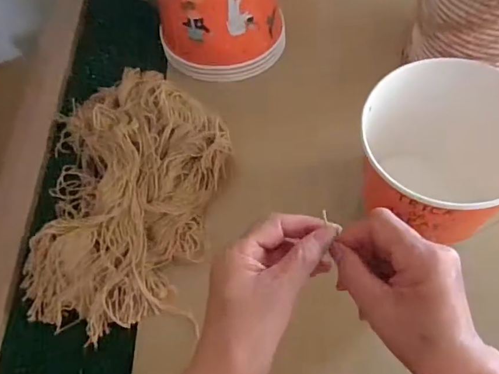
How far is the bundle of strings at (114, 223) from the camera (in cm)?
50.5
